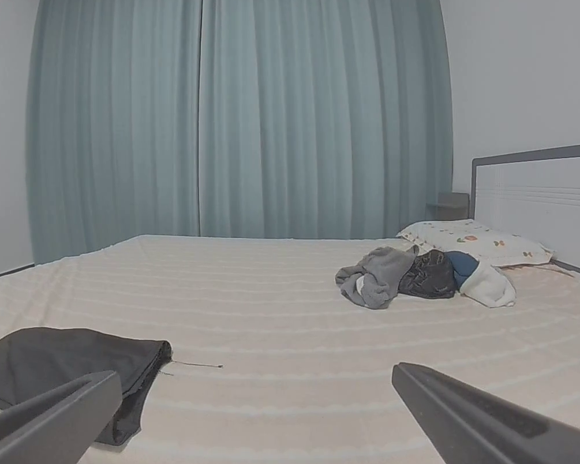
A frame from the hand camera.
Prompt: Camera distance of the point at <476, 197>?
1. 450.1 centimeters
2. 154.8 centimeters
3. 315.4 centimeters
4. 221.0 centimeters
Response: 2

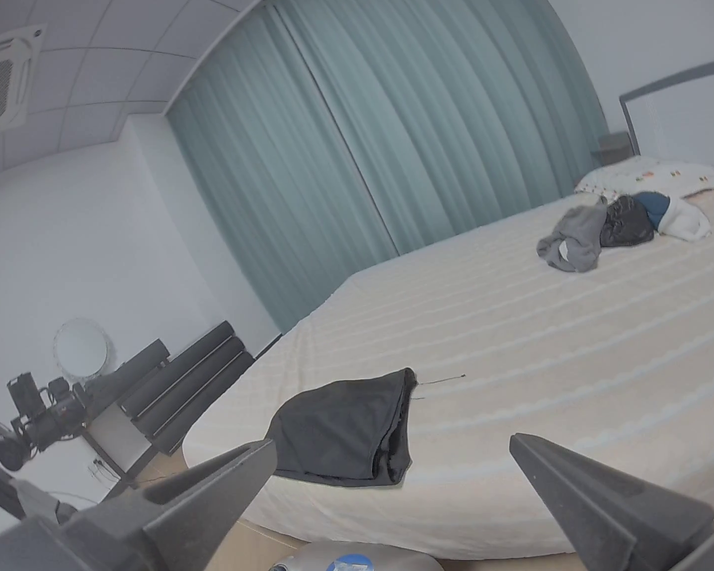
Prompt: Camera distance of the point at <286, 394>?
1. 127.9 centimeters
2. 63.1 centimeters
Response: 2

